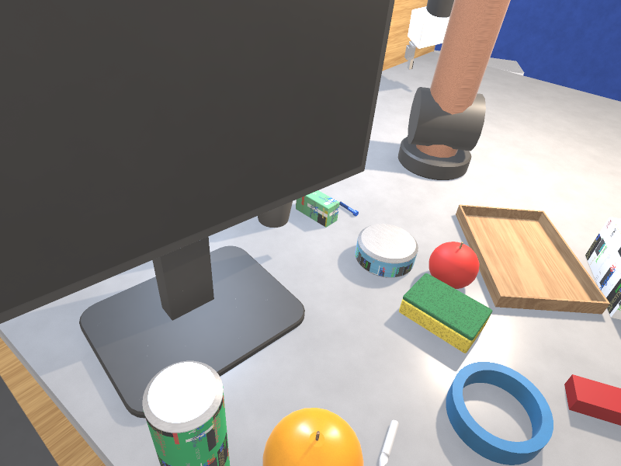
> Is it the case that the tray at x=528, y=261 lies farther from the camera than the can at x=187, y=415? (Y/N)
Y.
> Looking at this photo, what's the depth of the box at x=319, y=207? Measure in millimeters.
About 654 mm.
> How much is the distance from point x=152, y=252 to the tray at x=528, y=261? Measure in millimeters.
About 527 mm.
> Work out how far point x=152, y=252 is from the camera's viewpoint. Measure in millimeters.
About 405 mm.
